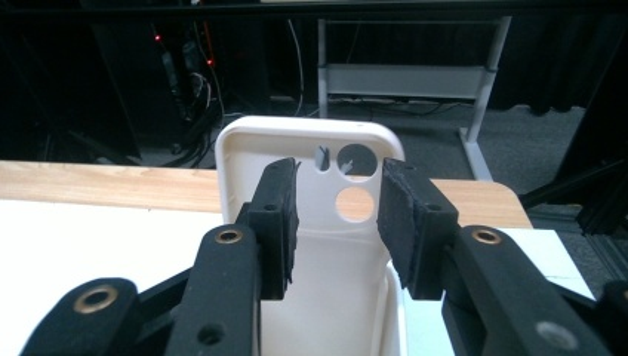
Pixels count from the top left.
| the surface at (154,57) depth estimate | 138 centimetres |
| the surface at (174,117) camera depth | 153 centimetres |
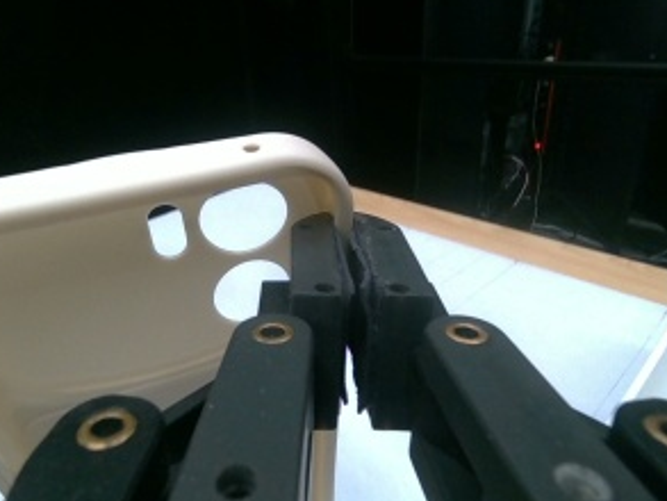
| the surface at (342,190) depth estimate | 11 centimetres |
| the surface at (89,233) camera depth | 10 centimetres |
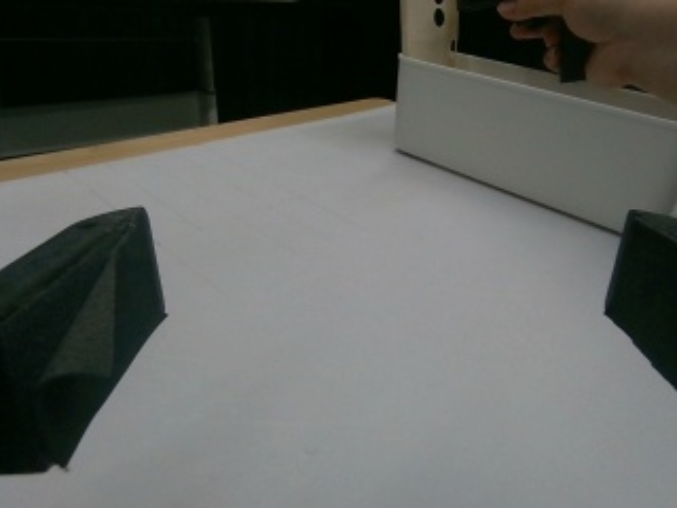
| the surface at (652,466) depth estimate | 18 centimetres |
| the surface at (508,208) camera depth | 39 centimetres |
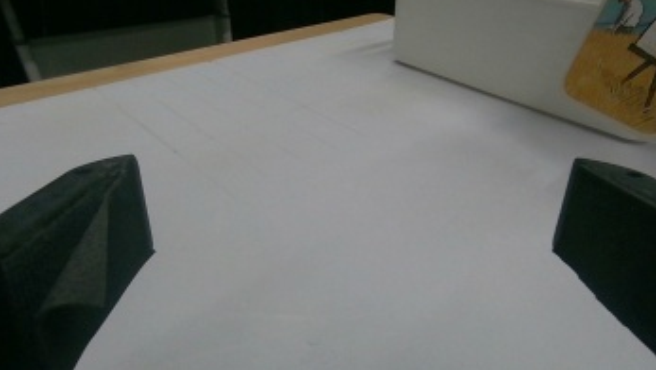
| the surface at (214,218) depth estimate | 24 centimetres |
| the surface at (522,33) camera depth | 35 centimetres |
